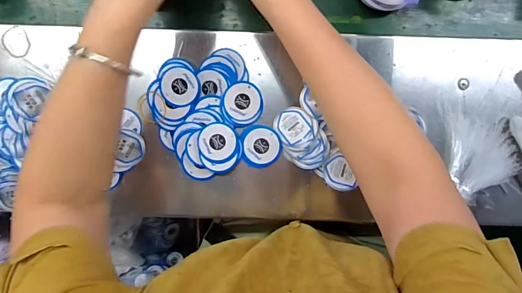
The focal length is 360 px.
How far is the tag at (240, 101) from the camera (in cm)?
44.4
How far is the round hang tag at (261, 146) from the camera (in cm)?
44.8
